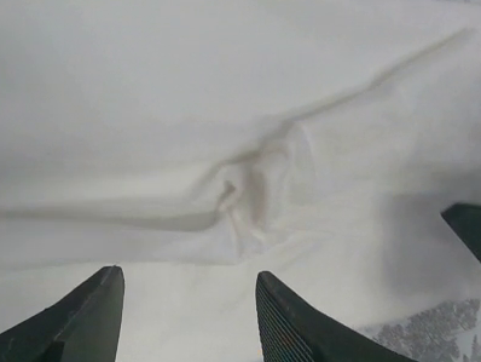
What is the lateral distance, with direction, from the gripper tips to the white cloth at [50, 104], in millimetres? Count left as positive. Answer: +57
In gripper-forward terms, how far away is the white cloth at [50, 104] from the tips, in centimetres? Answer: 8.0
